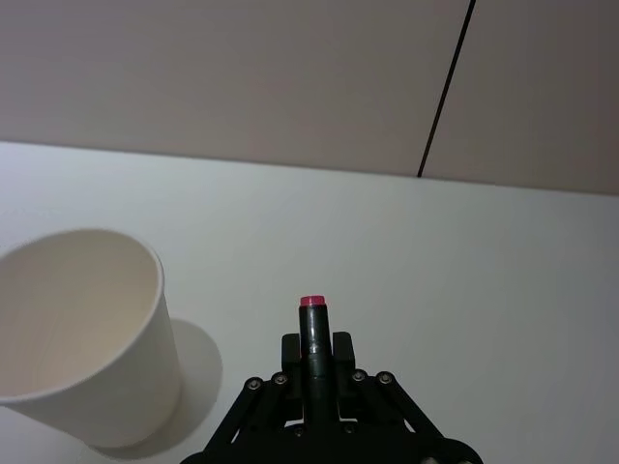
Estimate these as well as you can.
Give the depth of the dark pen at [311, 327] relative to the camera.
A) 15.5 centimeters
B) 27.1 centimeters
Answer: A
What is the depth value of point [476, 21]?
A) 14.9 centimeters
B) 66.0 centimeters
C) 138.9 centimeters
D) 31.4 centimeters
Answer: D
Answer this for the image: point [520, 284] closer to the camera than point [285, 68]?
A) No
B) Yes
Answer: B
